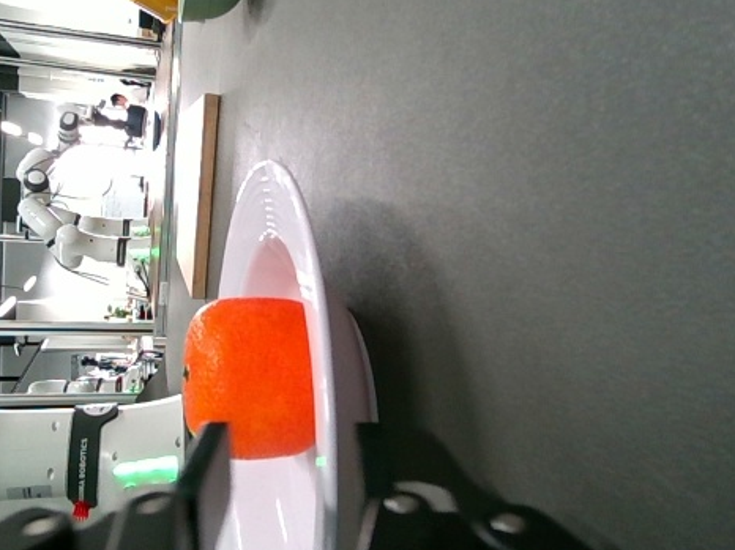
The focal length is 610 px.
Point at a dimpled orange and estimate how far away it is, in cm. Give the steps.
Position in the image: (246, 375)
Edge pixels: (249, 298), (249, 457)
Span in pixels = 457 - 298 = 159 px
Actual span ≈ 5.6 cm
Distance = focal length × actual span / span in pixels = 610 × 5.6 / 159 = 21.5 cm
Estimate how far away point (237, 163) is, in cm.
53.4
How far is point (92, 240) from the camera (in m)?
2.595
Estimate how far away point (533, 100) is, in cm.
13.8
